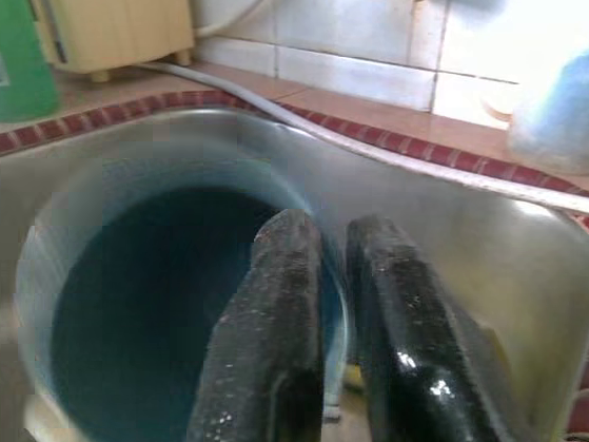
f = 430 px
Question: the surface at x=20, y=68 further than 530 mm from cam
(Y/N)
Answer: N

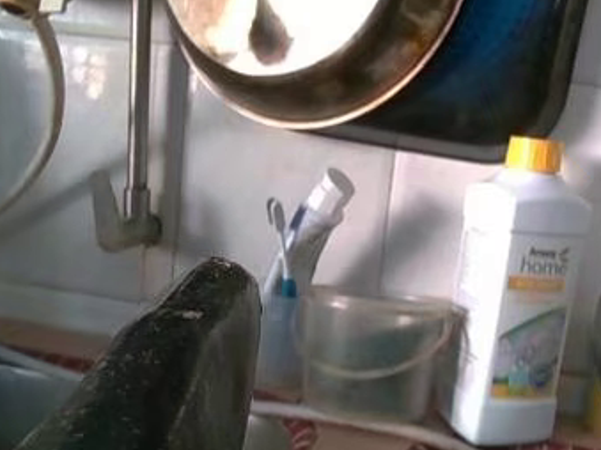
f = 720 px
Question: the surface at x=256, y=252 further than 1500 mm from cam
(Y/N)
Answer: N

